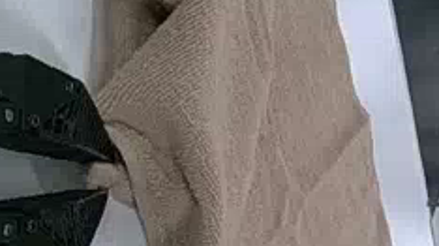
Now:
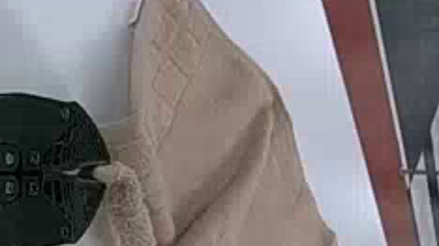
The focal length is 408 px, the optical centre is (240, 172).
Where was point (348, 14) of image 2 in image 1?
hidden
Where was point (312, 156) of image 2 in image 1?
[351, 36]
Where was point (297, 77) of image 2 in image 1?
out of view
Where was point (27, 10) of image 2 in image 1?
out of view
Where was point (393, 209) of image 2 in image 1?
hidden
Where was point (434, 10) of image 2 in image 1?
out of view
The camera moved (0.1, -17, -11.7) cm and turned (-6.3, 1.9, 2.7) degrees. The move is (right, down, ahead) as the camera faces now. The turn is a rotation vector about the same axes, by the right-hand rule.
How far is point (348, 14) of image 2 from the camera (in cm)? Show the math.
Match in image 1: hidden, so can't triangulate
Estimated depth ≈ 256.5 cm
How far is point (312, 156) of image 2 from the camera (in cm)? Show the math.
Match in image 1: (351, 36)
Lens distortion: small
Without the rotation = (351, 36) rotated by (6.3, -1.9, -2.7) degrees = (333, -20)
Shift in y = -20 - 156 = -176 px
Pixels from centre = -20 - 172 = -192 px
Depth = (focal length * move down - pixels from centre * move ahead) / shift = (408 * (-17) - (-192) * (-11.7)) / (-176) = (-6936 - 2246.4) / (-176) = -9182.4 / (-176) = 52.2 cm
